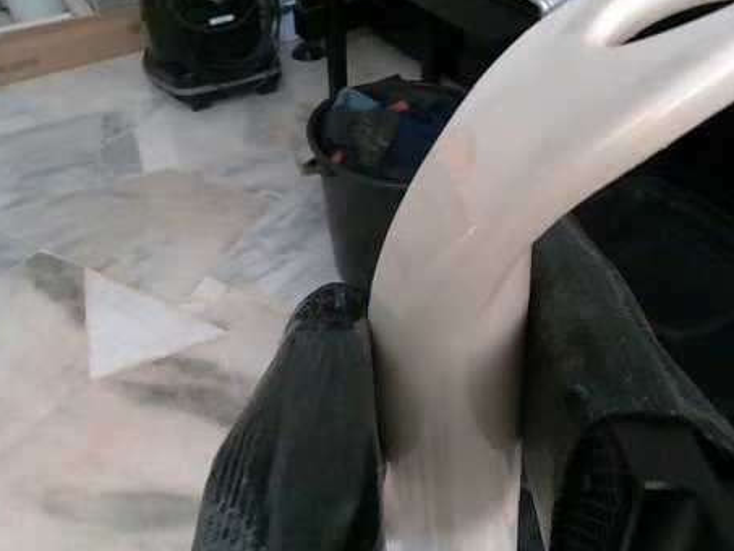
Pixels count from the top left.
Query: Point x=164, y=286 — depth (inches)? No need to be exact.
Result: ~46 inches.
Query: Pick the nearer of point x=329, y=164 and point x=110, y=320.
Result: Point x=329, y=164.
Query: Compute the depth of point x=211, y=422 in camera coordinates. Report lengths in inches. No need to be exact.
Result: ~38 inches.
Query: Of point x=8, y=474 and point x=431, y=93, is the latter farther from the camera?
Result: Yes.
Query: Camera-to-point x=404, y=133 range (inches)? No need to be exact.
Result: ~38 inches.
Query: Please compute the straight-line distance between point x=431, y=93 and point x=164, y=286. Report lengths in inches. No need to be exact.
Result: ~22 inches.
